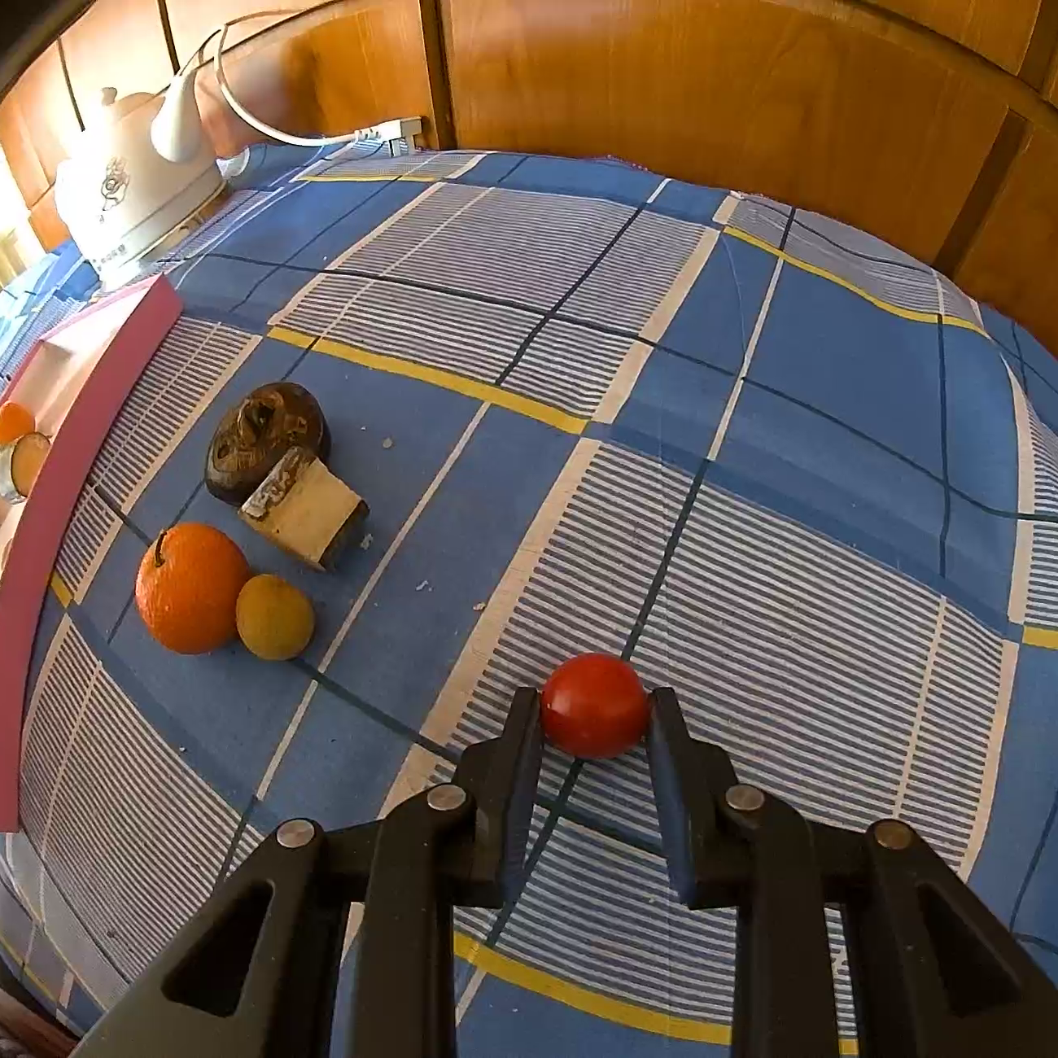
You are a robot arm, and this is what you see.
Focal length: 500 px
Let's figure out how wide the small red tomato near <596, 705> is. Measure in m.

0.026 meters.

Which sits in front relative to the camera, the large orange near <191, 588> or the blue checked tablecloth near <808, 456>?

The large orange.

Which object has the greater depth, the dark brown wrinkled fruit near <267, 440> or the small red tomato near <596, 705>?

The dark brown wrinkled fruit.

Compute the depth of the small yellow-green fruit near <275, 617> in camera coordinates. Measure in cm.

11.5 centimeters.

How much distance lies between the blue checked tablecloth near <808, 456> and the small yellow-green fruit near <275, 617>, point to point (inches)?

6.9 inches.

